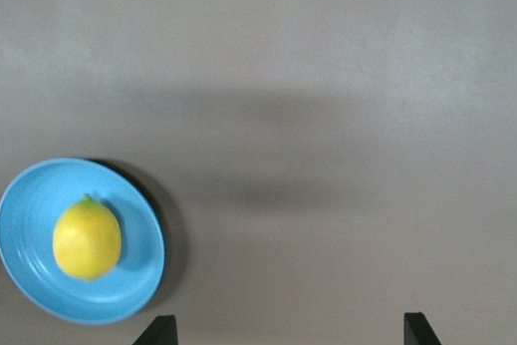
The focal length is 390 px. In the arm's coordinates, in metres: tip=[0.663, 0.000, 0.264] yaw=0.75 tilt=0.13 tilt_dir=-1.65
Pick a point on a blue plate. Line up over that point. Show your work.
Blue plate: pixel (50, 185)
Spot straight below the gripper: (328, 183)
Offset right in the picture ≈ -0.318 m
Offset up in the picture ≈ -0.004 m
Picture right, in the arm's axes = (cos(yaw), sin(yaw)) = (cos(0.75), sin(0.75)) = (0.732, 0.682)
Picture up, in the arm's axes = (-sin(yaw), cos(yaw)) = (-0.682, 0.732)
Move = offset right × picture right + offset up × picture up = -0.318 × (0.732, 0.682) + (-0.004) × (-0.682, 0.732) = (-0.230, -0.220) m
Goal = tip + move = (0.663, 0.000) + (-0.230, -0.220) = (0.433, -0.220) m
Distance to move = √((-0.230)² + (-0.220)²) = 0.318 m
Lined up to begin with (within 0.02 m)? 0.318 ≥ 0.02, so no
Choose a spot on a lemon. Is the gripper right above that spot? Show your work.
Lemon: pixel (88, 240)
Spot straight below the gripper: (328, 183)
Offset right in the picture ≈ -0.244 m
Offset up in the picture ≈ -0.049 m
Picture right, in the arm's axes = (cos(yaw), sin(yaw)) = (cos(0.75), sin(0.75)) = (0.732, 0.682)
Picture up, in the arm's axes = (-sin(yaw), cos(yaw)) = (-0.682, 0.732)
Move = offset right × picture right + offset up × picture up = -0.244 × (0.732, 0.682) + (-0.049) × (-0.682, 0.732) = (-0.145, -0.202) m
Goal = tip + move = (0.663, 0.000) + (-0.145, -0.202) = (0.518, -0.202) m
Distance to move = √((-0.145)² + (-0.202)²) = 0.249 m
Lined up (within 0.02 m)? 0.249 ≥ 0.02, so no
